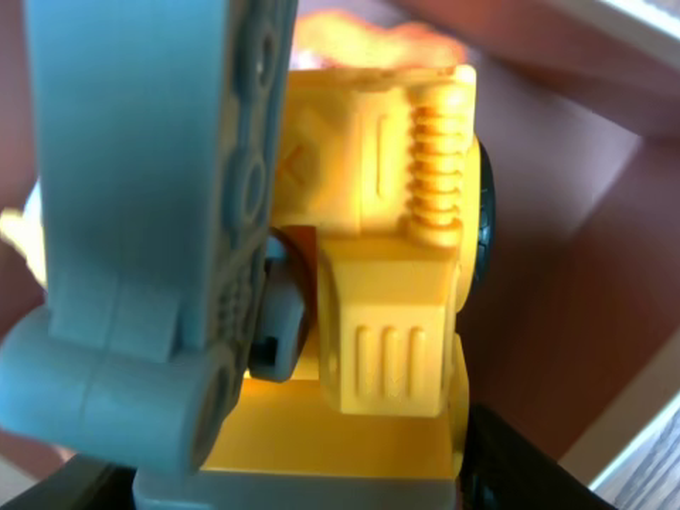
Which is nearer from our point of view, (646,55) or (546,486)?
(546,486)

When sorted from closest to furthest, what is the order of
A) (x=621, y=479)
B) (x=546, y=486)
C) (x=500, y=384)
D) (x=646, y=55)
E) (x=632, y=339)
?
(x=546, y=486) < (x=646, y=55) < (x=632, y=339) < (x=500, y=384) < (x=621, y=479)

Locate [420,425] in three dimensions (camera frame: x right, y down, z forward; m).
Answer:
(0.012, 0.027, 0.072)

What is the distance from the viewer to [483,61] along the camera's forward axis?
0.160 metres

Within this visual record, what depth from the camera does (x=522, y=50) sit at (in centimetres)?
13.2

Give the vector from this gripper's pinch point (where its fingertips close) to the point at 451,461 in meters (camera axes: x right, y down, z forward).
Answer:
(0.021, -0.003, -0.025)

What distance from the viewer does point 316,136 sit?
0.073m

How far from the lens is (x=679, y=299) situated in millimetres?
102

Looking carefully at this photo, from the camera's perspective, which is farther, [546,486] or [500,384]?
[500,384]

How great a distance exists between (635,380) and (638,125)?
0.086 meters

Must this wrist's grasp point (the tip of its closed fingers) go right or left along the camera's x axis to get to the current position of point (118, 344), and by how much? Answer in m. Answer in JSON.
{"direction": "left", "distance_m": 0.018}

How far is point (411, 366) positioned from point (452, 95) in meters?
0.040

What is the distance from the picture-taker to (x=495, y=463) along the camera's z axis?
0.242 feet

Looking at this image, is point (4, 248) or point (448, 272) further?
point (4, 248)

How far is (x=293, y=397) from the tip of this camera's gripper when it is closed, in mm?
22

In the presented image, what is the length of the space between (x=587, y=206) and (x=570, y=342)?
57 millimetres

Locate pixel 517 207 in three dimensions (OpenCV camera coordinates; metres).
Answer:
(0.065, -0.017, 0.171)

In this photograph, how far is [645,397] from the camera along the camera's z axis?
9.7cm

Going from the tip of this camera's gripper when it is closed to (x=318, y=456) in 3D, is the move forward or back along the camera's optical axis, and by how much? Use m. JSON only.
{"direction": "back", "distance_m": 0.025}

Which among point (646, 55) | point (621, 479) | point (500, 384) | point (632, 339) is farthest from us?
point (621, 479)

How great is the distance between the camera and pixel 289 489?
0.068 meters

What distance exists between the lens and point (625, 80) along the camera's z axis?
106 millimetres

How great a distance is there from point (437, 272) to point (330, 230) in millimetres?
18

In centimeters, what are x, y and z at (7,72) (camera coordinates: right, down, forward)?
(-10.3, -5.6, 13.7)

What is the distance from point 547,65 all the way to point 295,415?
0.396 ft

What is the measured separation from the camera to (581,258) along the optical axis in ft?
0.520
